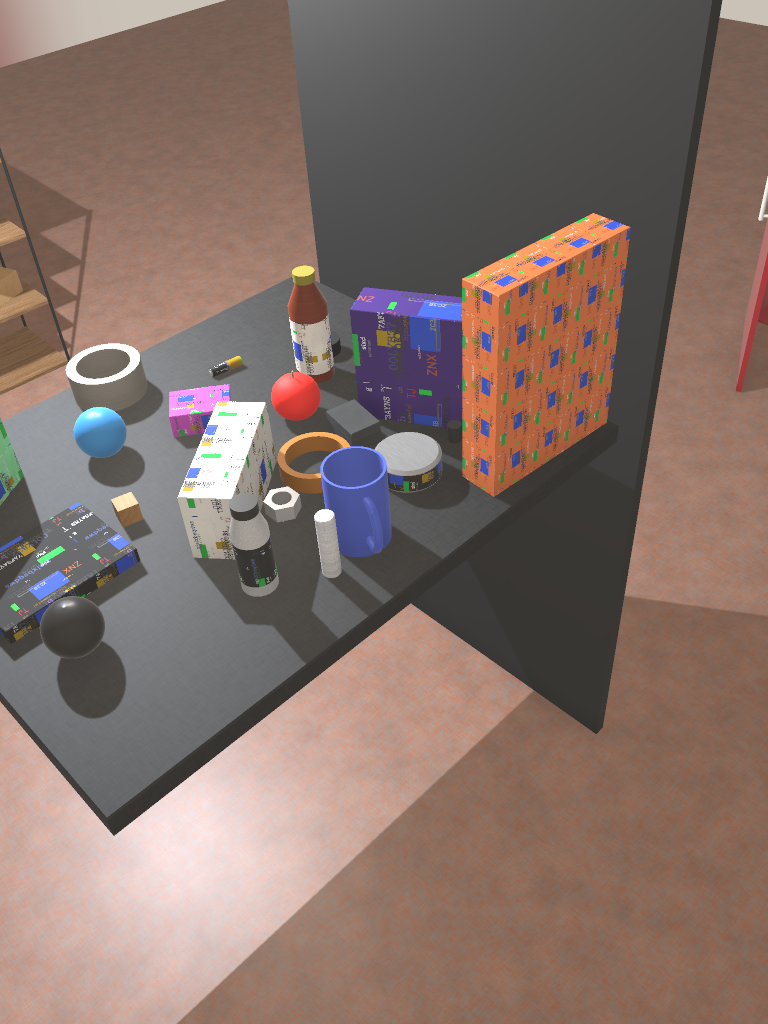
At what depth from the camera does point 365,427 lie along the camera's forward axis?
1222 mm

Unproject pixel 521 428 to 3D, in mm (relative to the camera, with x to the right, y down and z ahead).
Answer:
(162, -98, 1120)

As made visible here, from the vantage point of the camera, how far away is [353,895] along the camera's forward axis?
156.1 cm

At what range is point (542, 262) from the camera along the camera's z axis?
1.018 metres

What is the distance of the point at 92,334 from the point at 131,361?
1.713m

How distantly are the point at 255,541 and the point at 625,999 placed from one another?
95.1 cm

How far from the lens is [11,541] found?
1.116m

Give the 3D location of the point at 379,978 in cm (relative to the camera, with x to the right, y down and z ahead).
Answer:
(-0.7, 71.8, 146.1)

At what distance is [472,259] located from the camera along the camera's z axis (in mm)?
1359

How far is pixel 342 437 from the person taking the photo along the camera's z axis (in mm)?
1243

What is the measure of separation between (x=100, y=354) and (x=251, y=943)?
3.105ft

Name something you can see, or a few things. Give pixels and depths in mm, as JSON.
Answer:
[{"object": "block", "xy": [354, 424], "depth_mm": 1228}, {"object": "can", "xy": [411, 461], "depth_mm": 1160}]

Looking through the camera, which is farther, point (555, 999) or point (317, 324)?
point (555, 999)

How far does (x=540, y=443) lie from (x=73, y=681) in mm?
603

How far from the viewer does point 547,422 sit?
1.152 m

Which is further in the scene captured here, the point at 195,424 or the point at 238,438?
the point at 195,424

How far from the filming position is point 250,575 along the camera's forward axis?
3.390 feet
